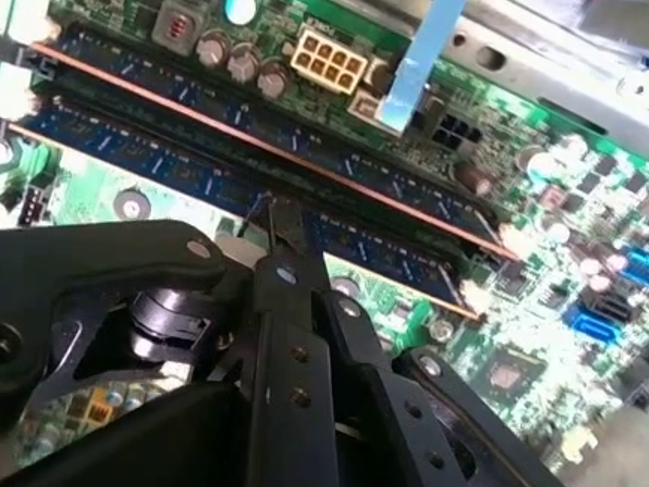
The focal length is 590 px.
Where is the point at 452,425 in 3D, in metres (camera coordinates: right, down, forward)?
(0.023, 0.033, 0.109)

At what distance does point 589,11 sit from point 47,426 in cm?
23.4

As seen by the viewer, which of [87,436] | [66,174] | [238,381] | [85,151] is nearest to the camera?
[87,436]

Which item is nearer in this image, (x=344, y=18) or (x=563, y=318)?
(x=344, y=18)

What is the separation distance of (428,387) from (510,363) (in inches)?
4.67

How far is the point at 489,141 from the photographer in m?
0.18

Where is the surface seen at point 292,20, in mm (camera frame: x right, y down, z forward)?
(-9, -60, 160)

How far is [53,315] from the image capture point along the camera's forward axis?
74mm

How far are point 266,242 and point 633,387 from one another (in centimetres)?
15.7

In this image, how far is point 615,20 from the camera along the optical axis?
16.7 centimetres

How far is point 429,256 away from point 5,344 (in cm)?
14.2

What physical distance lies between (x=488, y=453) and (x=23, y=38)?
0.463 feet

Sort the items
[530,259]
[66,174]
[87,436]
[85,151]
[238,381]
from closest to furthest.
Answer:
[87,436]
[238,381]
[85,151]
[66,174]
[530,259]

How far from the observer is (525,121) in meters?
0.18

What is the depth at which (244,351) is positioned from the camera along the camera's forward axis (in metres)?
0.09

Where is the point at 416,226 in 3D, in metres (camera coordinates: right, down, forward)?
(0.029, -0.005, 0.191)

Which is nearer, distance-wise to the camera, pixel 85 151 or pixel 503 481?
pixel 503 481

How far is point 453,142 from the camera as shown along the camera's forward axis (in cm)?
17.0

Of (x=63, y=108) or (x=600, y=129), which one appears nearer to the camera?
(x=63, y=108)

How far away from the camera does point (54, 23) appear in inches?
5.56

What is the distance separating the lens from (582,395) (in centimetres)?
22.8

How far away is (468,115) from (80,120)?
11.0 centimetres

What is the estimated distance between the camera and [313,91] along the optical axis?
0.552ft
